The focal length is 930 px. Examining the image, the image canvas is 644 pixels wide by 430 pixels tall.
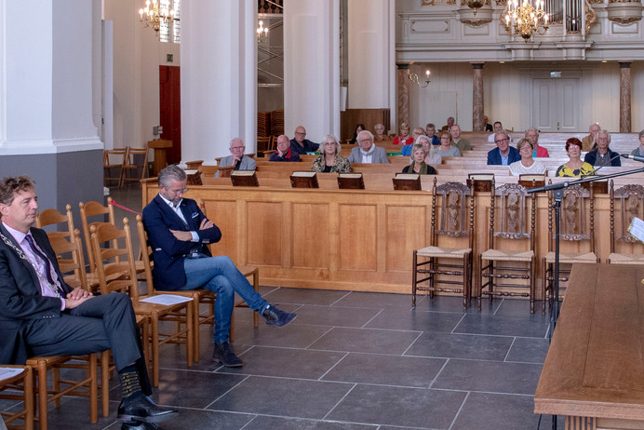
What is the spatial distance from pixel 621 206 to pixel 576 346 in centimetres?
481

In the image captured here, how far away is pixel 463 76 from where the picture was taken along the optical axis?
76.8 feet

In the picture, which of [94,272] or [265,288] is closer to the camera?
[94,272]

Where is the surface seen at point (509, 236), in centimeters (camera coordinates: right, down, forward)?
(151, 17, 759)

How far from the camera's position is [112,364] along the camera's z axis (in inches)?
203

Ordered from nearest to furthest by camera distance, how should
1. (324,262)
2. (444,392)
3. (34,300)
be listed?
(34,300) < (444,392) < (324,262)

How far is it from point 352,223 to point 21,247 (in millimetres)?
4088

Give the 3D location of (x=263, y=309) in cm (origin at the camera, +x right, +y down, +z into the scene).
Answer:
(-38, 61, 602)

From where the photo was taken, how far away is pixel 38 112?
7.53 meters

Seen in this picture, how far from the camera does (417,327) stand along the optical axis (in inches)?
259

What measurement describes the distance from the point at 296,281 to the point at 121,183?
10.7 metres

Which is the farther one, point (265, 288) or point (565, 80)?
point (565, 80)

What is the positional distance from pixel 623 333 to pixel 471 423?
4.92 ft

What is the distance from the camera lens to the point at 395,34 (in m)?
21.5

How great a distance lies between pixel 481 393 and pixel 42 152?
425 cm

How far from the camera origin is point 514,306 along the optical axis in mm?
7357

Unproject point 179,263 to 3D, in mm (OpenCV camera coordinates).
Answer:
(-875, 298, 5664)

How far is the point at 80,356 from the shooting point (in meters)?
4.44

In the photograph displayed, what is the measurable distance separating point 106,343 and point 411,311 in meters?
3.32

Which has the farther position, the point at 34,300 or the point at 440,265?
the point at 440,265

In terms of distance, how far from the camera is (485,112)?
23297 millimetres

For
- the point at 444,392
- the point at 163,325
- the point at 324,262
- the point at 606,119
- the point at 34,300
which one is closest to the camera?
the point at 34,300

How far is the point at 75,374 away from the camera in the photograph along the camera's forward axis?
5489 millimetres
